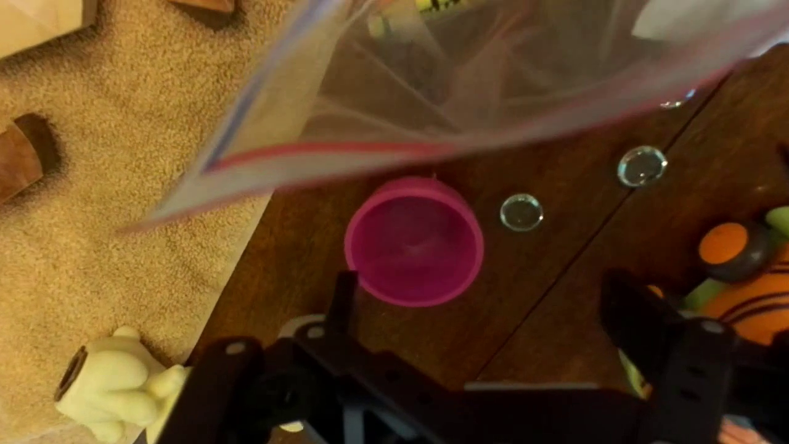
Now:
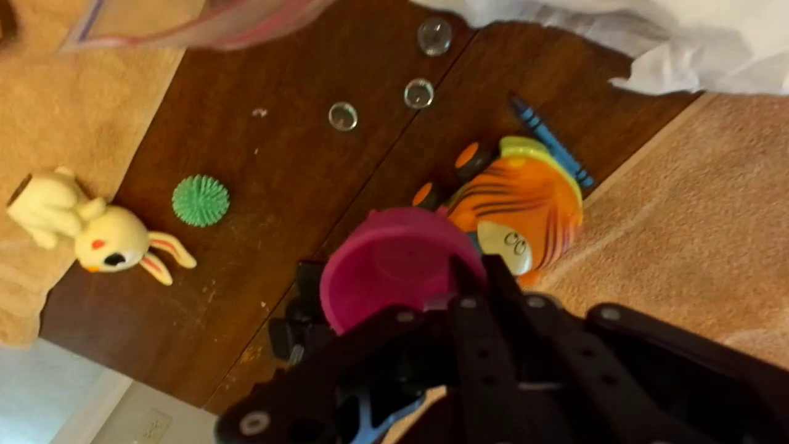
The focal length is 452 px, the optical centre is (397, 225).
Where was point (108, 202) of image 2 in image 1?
[185, 365]
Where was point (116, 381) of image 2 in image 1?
out of view
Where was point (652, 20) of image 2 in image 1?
out of view
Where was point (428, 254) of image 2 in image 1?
out of view
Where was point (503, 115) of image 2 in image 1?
[767, 177]
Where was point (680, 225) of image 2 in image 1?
out of view
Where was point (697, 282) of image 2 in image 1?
out of view
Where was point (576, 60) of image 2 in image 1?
out of view
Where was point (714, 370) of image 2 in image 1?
on the gripper
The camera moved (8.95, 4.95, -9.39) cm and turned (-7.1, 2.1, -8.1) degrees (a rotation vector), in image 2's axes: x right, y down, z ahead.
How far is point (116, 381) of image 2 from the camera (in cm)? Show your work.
Same point in image 1: out of view, so can't triangulate
Depth by eye ≈ 172.4 cm
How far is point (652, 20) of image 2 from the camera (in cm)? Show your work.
Same point in image 1: out of view, so can't triangulate
Depth by eye ≈ 22.6 cm
